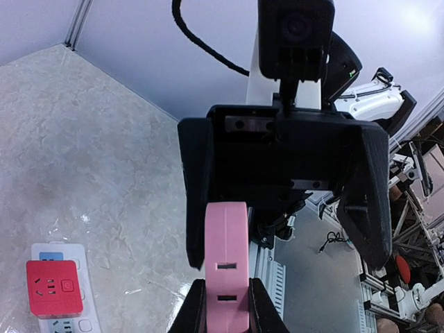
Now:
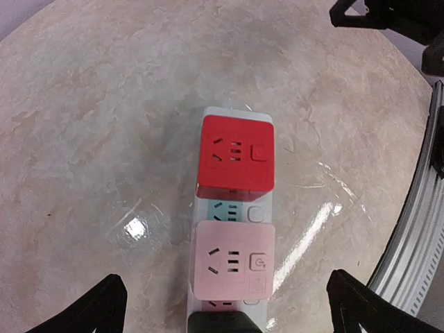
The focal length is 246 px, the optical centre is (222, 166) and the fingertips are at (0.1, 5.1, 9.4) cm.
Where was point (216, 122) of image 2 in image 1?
[34, 266]
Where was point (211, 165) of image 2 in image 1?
[36, 299]
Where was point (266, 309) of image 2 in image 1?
out of view
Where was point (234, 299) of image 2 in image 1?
out of view
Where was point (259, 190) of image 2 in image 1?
[73, 312]
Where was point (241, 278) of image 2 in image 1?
out of view
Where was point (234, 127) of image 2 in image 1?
[47, 268]
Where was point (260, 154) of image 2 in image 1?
[68, 286]
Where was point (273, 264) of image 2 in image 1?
out of view
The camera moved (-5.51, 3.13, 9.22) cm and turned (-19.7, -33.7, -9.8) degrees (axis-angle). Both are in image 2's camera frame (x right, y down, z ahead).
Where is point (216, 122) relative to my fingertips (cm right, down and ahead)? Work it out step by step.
Match in image 1: (34, 266)
Lens distortion: too large to triangulate
Depth by eye ≈ 19.3 cm
Right of the camera = (x − centre x) × depth / focal length = (216 − 222) × 19.3 / 246 = -0.5 cm
Down from the camera = (y − centre y) × depth / focal length = (122 − 166) × 19.3 / 246 = -3.5 cm
From the fingertips = (right, down, depth) − fingertips = (-0.5, -3.5, 19.3) − (0.1, 5.1, 9.4) = (-0.6, -8.6, 9.9) cm
Between the fingers? no
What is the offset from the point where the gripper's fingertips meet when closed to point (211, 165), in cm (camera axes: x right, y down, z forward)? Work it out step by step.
Match in image 1: (36, 299)
Lens distortion: too large to triangulate
Depth by eye ≈ 18.3 cm
Right of the camera = (x − centre x) × depth / focal length = (211 − 222) × 18.3 / 246 = -0.8 cm
Down from the camera = (y − centre y) × depth / focal length = (165 − 166) × 18.3 / 246 = -0.1 cm
From the fingertips = (right, down, depth) − fingertips = (-0.8, -0.1, 18.3) − (0.1, 5.1, 9.4) = (-0.9, -5.2, 8.9) cm
Between the fingers? no
